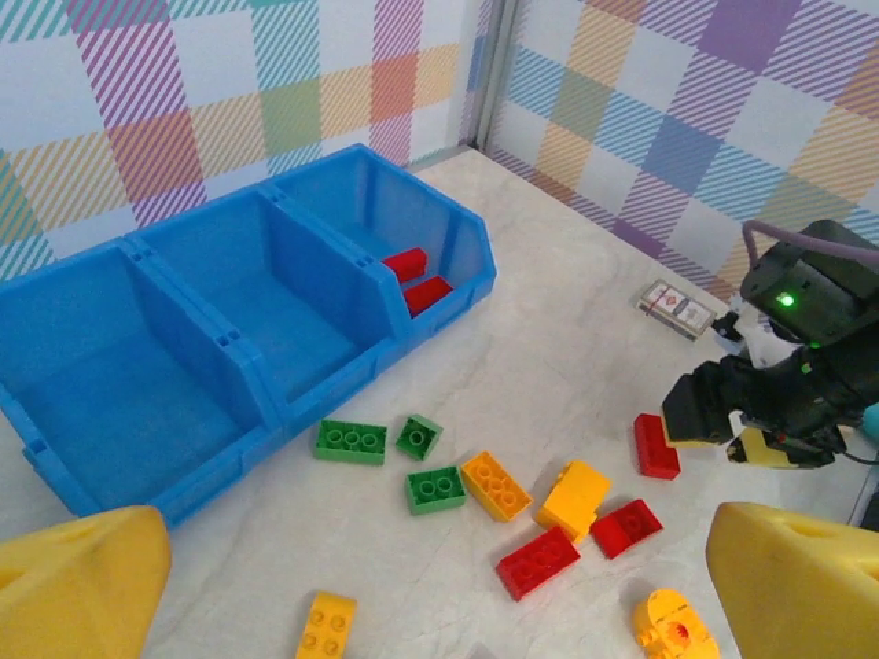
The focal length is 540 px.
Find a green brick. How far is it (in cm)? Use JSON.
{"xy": [434, 490], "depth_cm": 47.3}
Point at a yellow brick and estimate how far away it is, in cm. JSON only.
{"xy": [492, 486], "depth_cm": 49.2}
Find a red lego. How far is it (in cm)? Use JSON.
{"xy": [551, 552], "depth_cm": 44.9}
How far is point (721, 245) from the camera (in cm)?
78.2
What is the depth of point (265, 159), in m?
0.689
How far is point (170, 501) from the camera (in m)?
0.401
